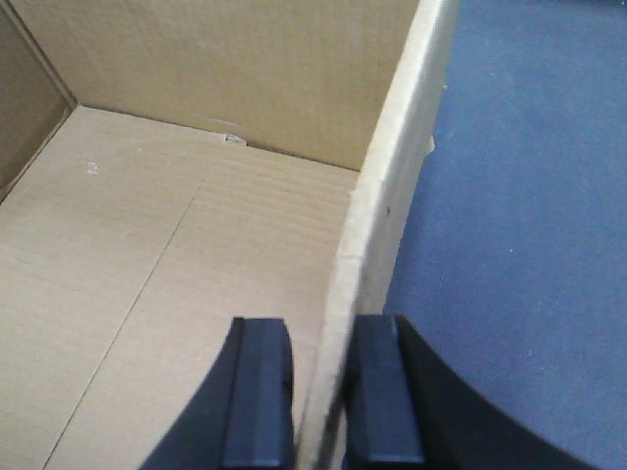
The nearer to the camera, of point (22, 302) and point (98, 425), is point (98, 425).
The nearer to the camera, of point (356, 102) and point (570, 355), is point (356, 102).
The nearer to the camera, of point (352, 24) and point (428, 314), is point (352, 24).
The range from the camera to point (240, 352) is ninety-five millimetres.
